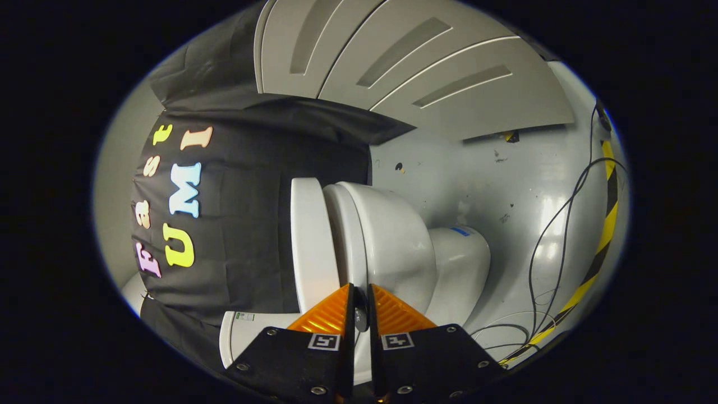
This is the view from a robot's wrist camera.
Q1. Find the depth of point (397, 95). Give it in centimeters. Tell me briefly.
A1. About 22.5cm.

Q2. Point to a black cloth.
A2. (240, 225)

